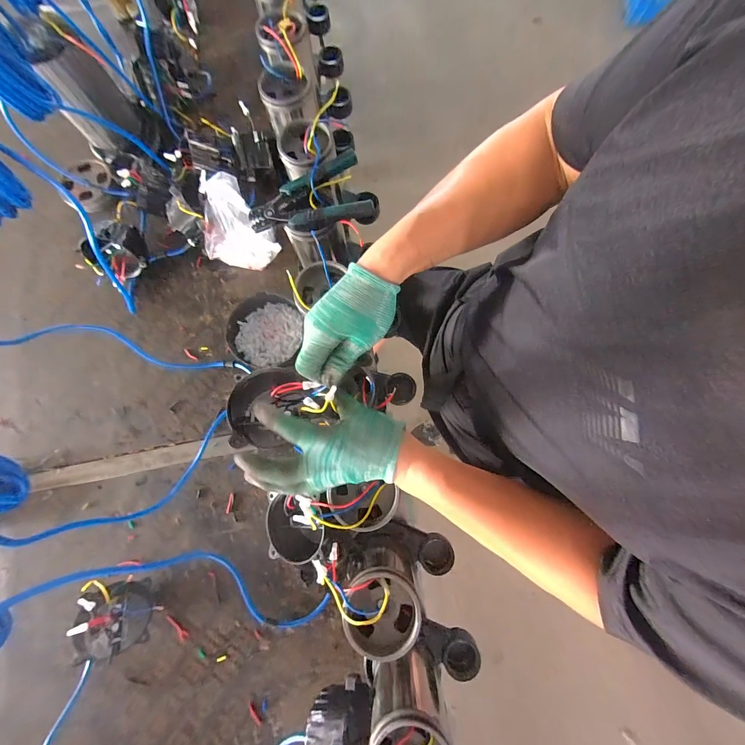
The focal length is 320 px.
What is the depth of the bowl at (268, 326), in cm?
60.9
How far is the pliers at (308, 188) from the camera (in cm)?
47.2
